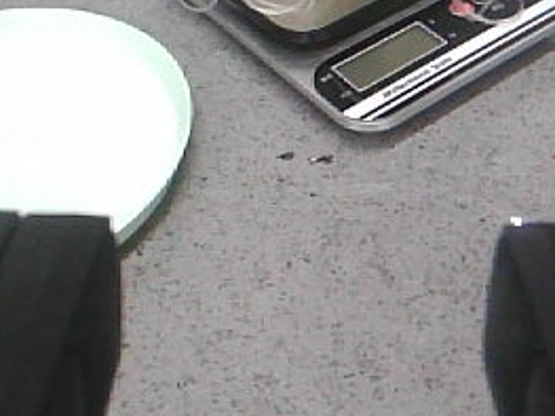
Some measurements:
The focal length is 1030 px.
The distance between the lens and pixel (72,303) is 10 centimeters.
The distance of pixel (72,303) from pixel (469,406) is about 30 centimeters.
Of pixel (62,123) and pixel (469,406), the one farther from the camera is pixel (62,123).
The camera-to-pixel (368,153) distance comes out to 46 centimeters.
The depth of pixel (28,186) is 46 centimeters.
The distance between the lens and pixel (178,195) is 45 centimeters.
